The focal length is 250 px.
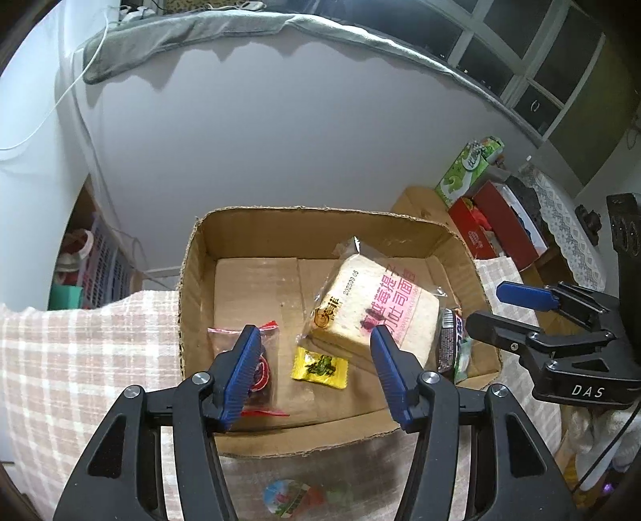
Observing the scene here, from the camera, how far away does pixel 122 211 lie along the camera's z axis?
0.535 m

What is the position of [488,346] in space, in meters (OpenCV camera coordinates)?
(0.169, 0.078, 0.189)

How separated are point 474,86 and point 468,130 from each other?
17.1 centimetres

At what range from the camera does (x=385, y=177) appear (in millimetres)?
731

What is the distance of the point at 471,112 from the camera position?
1.724 feet

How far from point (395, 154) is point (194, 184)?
56.9cm

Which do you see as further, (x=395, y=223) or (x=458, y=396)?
(x=395, y=223)

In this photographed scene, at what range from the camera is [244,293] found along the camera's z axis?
0.211m

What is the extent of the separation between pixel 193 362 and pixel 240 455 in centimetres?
6.5

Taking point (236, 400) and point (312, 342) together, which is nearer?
point (236, 400)

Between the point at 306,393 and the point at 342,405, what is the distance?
0.033 metres

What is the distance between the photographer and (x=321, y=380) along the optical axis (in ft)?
0.600

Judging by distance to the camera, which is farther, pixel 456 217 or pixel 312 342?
pixel 456 217

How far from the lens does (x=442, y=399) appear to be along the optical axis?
0.062 metres

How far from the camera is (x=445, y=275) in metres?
0.257

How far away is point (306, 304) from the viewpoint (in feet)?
0.727

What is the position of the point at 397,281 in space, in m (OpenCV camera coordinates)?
(0.071, 0.013, 0.205)
